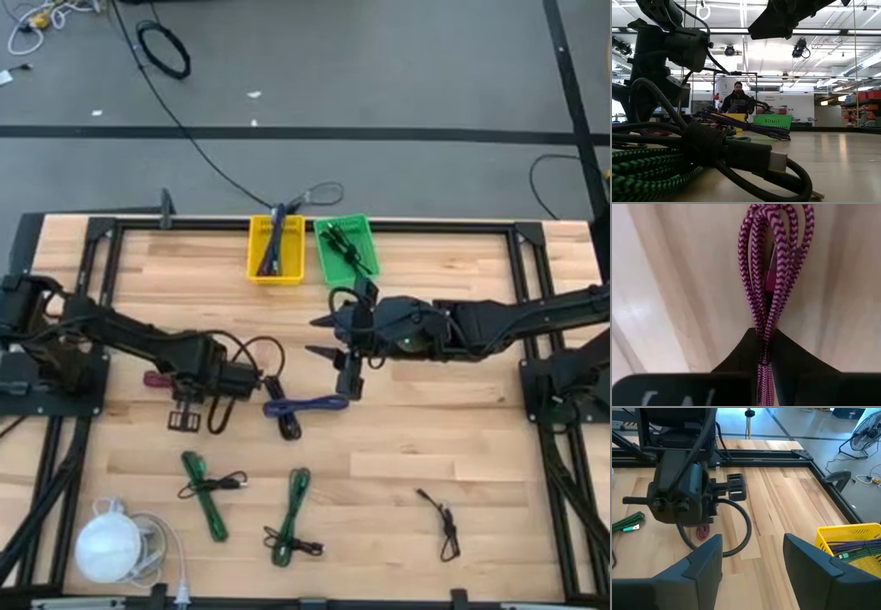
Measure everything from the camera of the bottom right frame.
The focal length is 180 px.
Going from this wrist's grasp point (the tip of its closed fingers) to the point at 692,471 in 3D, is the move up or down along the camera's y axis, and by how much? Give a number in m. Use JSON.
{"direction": "up", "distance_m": 0.062}

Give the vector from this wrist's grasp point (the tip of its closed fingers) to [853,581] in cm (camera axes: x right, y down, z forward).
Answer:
(2.8, 0.3, -5.2)

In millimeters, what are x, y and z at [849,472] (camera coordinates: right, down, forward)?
(306, -107, 552)

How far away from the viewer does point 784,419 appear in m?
3.35

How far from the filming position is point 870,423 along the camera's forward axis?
2453 millimetres

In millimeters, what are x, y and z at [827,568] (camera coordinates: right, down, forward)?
(29, 22, 67)

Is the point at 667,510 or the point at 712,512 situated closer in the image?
the point at 667,510

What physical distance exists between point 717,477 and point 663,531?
0.725 feet

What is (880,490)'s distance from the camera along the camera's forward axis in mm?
2143

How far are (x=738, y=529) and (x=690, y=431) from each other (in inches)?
9.42

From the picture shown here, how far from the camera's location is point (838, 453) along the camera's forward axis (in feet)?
8.78

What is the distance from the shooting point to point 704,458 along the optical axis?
0.702 feet

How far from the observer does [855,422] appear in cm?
370.9

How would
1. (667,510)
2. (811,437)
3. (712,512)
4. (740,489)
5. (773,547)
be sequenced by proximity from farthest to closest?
1. (811,437)
2. (773,547)
3. (740,489)
4. (712,512)
5. (667,510)

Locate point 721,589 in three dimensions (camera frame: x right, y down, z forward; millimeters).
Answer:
(-43, 137, 306)

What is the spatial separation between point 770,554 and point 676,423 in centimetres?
28.2

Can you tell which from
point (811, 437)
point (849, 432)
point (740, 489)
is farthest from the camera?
point (849, 432)

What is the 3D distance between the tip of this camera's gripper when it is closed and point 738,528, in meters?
0.29

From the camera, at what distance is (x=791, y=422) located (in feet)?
10.78

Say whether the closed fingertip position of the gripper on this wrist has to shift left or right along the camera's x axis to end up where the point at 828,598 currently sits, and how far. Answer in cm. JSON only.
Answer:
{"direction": "right", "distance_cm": 2.4}

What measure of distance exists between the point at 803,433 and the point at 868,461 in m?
1.05

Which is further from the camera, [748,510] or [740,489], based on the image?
[748,510]

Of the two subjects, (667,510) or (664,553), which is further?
(664,553)

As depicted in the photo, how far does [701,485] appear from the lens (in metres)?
0.21

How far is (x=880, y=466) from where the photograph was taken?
2.56m

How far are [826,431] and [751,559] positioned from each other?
3447 millimetres
